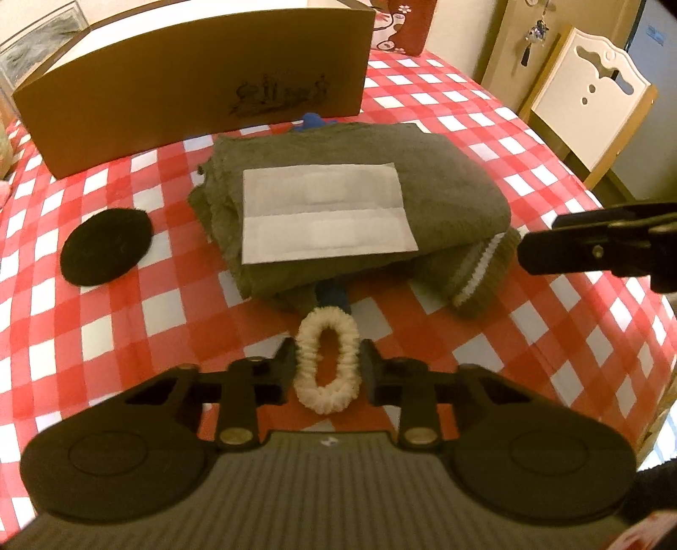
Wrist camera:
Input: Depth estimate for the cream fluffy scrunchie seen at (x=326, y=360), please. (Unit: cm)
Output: Around 16.5 cm.
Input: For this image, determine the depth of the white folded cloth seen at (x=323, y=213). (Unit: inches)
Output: 6.6 in from the camera.
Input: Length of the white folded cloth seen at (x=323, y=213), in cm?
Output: About 8.9 cm.
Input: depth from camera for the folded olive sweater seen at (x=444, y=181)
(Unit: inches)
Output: About 7.3 in from the camera.
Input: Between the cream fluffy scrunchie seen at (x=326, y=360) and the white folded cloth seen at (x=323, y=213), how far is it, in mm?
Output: Close to 79 mm.
